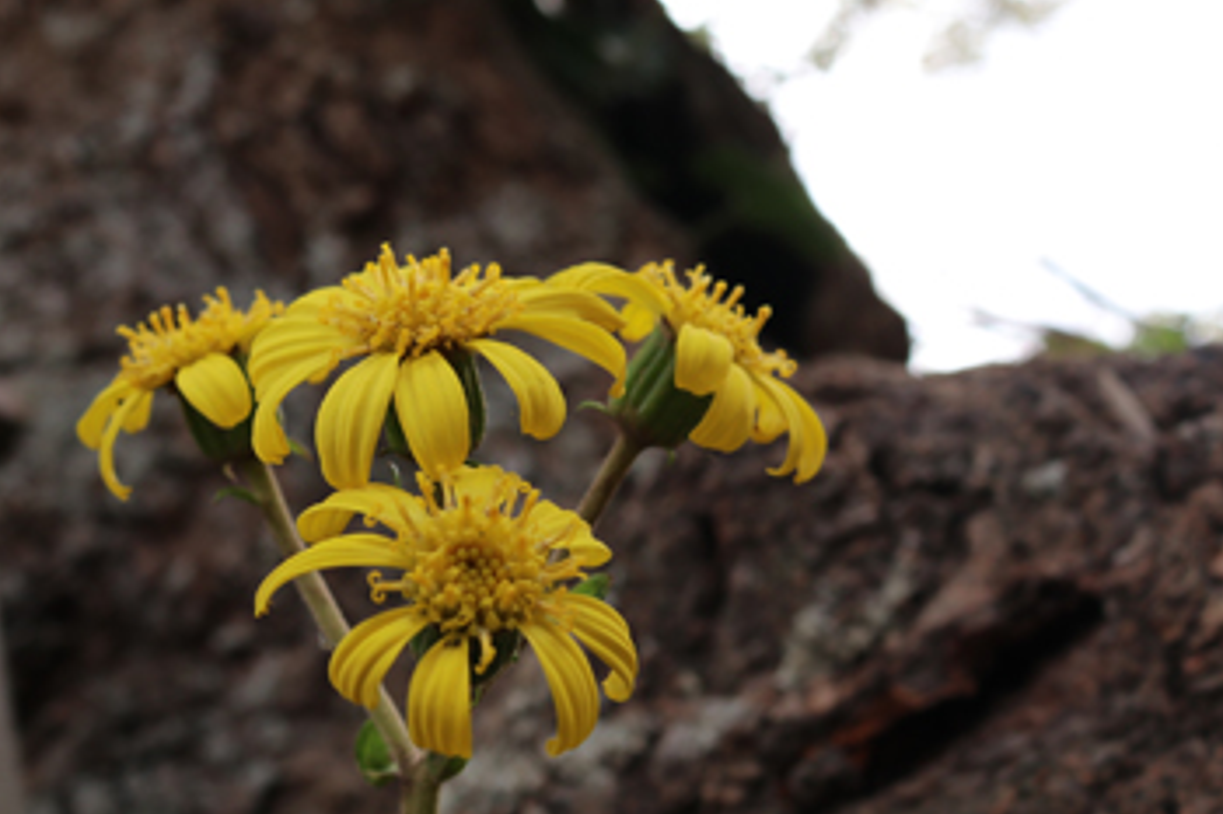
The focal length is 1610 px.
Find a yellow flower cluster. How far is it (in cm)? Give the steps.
Location: (435, 410)
Edges: (78, 431), (819, 466)
Size in the image = sqrt((819 - 78)^2 + (466 - 431)^2) = 742 px
Real size ≈ 9.4 cm
Distance = focal length * real size / size in the image = 1610 * 9.4 / 742 = 20.4 cm
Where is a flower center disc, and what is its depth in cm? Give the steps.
Location: (421, 305)
Edges: (323, 316), (515, 298)
Size in the image = sqrt((515 - 323)^2 + (316 - 298)^2) = 193 px
Real size ≈ 2.5 cm
Distance = focal length * real size / size in the image = 1610 * 2.5 / 193 = 20.9 cm
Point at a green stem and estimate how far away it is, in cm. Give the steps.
Location: (323, 606)
Edges: (246, 459), (414, 773)
Size in the image = sqrt((414 - 246)^2 + (773 - 459)^2) = 356 px
Real size ≈ 5.0 cm
Distance = focal length * real size / size in the image = 1610 * 5.0 / 356 = 22.6 cm
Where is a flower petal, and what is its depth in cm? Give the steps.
Location: (333, 560)
Edges: (256, 588), (400, 543)
Size in the image = sqrt((400 - 256)^2 + (588 - 543)^2) = 151 px
Real size ≈ 1.8 cm
Distance = focal length * real size / size in the image = 1610 * 1.8 / 151 = 19.2 cm
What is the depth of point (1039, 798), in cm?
30.6
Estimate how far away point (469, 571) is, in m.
0.195
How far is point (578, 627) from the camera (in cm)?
20.2
